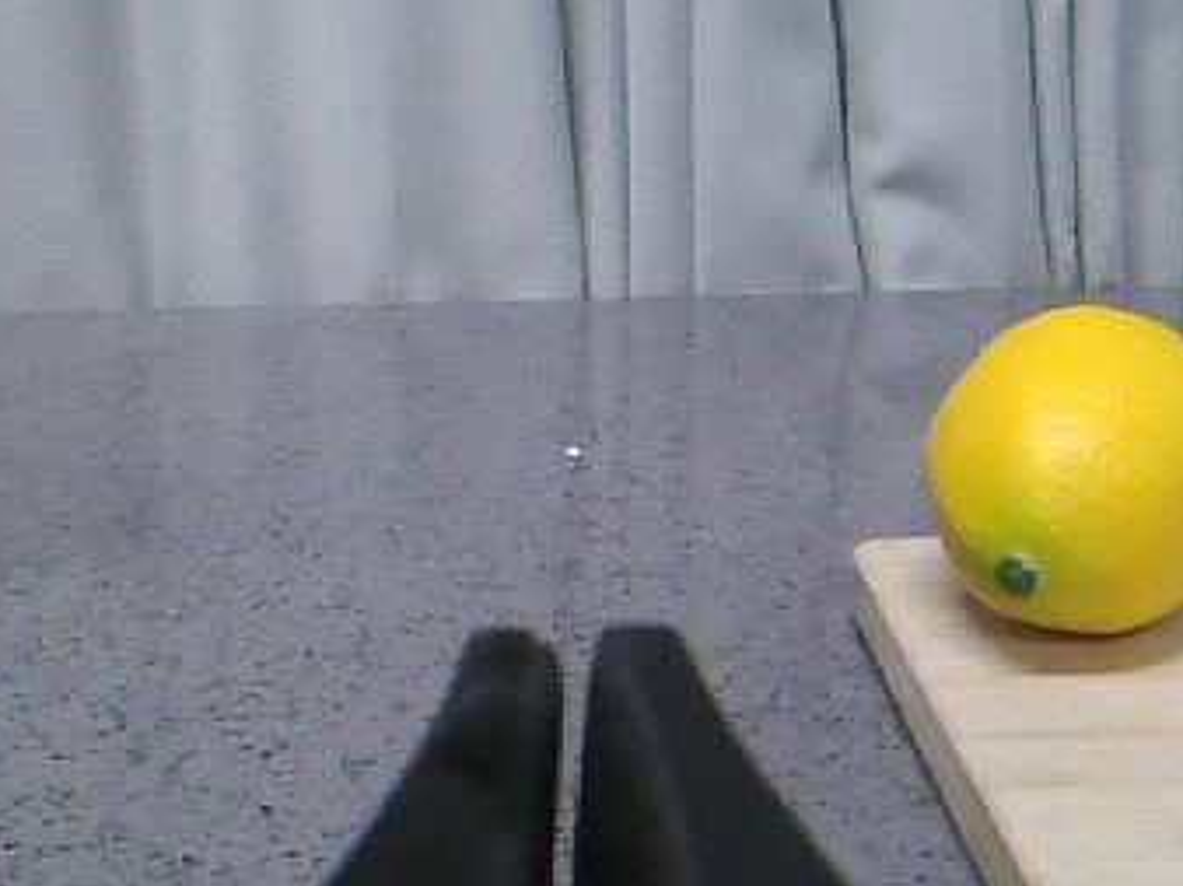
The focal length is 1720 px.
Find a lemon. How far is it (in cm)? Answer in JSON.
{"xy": [1090, 467], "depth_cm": 35.0}
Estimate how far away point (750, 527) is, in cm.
49.3
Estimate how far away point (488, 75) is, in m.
0.732
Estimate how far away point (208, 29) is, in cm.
74.4
